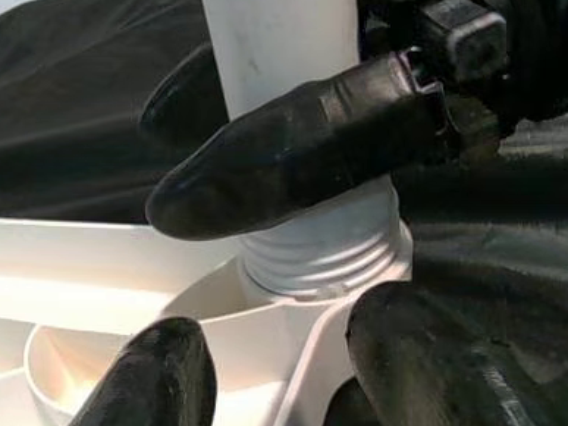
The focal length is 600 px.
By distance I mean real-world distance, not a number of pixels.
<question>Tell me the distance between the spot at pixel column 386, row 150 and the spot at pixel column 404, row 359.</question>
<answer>2.5 inches</answer>
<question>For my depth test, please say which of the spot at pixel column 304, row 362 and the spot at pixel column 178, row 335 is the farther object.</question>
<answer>The spot at pixel column 304, row 362 is farther.</answer>
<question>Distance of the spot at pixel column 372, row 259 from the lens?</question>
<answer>Roughly 6.2 inches.</answer>
